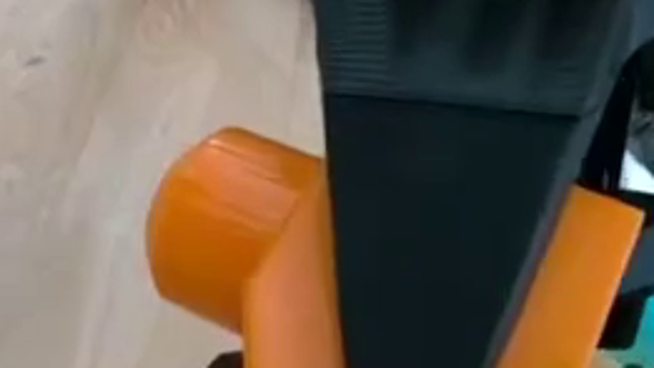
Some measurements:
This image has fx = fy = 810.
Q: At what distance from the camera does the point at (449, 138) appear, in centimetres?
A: roughly 8.7 cm
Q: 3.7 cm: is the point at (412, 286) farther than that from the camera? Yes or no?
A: yes
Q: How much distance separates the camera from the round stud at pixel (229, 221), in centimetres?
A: roughly 9.9 cm
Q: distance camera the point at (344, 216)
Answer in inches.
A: roughly 3.4 in
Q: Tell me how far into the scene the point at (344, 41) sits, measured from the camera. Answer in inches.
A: roughly 3.7 in
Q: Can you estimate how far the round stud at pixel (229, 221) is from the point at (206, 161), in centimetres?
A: roughly 1.0 cm
